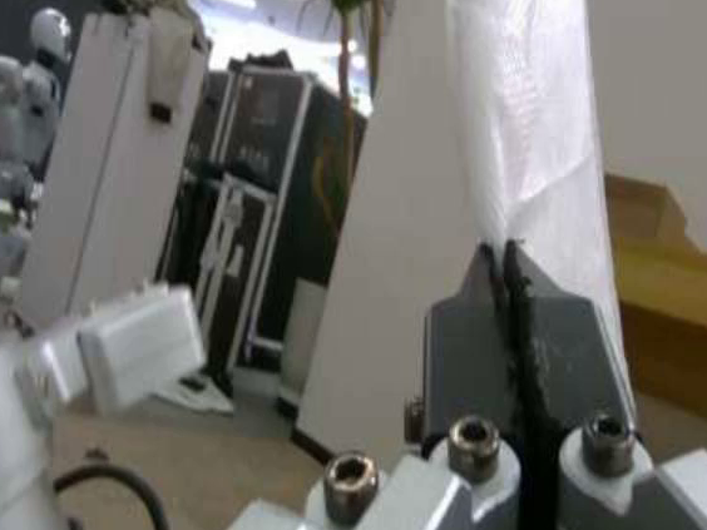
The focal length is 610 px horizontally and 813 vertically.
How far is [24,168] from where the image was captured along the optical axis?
3.409 metres

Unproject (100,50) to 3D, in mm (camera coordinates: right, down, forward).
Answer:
(-978, -633, 2590)

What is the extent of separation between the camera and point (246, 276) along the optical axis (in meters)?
2.957

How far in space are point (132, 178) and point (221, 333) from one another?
669 millimetres

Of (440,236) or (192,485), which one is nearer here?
(192,485)

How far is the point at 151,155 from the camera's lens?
8.275 ft

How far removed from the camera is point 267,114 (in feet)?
12.330

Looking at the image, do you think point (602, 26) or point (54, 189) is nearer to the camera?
point (602, 26)

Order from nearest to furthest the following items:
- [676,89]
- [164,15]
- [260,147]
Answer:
[676,89] → [164,15] → [260,147]

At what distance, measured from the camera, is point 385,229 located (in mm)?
2310

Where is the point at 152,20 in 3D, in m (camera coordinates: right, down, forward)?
(-0.730, -0.679, 2.409)

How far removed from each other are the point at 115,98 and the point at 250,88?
1.567 m

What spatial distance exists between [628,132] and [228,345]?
1945 mm

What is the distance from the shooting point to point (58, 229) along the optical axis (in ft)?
8.540

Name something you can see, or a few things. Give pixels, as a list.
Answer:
- white slipper (519, 88)

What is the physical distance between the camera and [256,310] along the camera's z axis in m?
3.001

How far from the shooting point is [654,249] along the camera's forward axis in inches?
44.98

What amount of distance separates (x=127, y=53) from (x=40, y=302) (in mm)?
819
